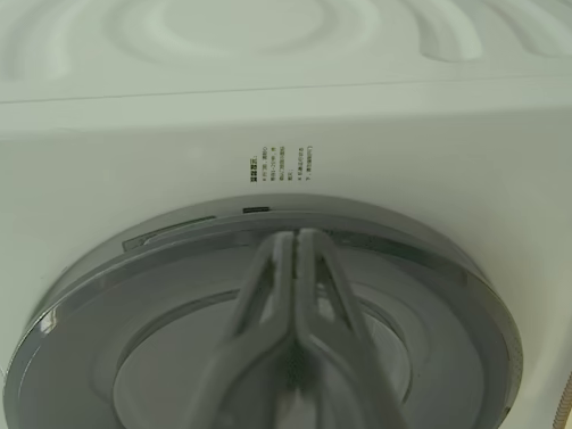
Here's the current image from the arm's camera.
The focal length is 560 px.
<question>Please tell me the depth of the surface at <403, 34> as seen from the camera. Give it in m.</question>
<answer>0.273m.</answer>
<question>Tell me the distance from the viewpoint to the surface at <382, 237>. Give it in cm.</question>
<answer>21.6cm.</answer>
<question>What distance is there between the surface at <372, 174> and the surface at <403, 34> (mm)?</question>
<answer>89mm.</answer>
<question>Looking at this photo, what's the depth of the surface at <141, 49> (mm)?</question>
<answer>257mm.</answer>
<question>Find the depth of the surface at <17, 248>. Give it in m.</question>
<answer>0.226m.</answer>
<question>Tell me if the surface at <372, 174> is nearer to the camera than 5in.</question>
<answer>No.</answer>
